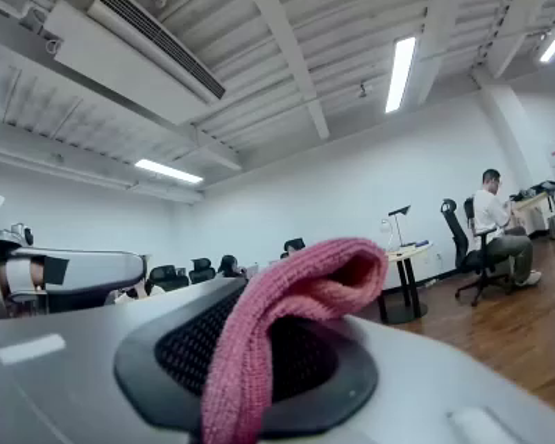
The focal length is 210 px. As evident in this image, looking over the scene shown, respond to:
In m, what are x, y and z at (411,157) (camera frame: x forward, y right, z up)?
(2.898, 2.101, 0.907)

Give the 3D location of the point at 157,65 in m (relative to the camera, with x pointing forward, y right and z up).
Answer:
(1.173, -0.933, 1.195)

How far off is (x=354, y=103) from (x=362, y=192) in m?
1.42

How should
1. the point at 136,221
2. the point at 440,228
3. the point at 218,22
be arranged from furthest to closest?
the point at 136,221 > the point at 440,228 > the point at 218,22

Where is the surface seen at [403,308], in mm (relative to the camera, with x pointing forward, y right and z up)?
(2434, 1545, -1111)

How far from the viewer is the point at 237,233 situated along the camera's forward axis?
389.4 cm

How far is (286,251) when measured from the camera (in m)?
3.26

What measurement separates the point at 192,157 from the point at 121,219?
68.28 inches

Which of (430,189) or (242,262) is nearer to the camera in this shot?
(430,189)

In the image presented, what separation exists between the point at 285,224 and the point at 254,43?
2.71 meters

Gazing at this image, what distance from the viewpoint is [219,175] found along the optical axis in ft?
13.07

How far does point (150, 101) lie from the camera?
4.921 feet

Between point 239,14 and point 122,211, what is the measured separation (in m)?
3.58

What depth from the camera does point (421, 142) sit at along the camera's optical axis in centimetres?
283.4

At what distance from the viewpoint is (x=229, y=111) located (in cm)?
244.1

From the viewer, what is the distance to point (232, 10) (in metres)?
1.10

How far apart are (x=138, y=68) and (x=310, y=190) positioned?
9.552 feet

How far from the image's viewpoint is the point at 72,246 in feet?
7.59

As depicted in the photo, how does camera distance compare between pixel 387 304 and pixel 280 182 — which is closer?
pixel 387 304

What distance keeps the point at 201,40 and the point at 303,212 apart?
9.198 ft

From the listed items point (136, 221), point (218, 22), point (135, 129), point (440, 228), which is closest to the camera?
point (218, 22)

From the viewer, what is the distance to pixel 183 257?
4331mm

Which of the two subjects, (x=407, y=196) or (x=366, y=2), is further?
(x=407, y=196)
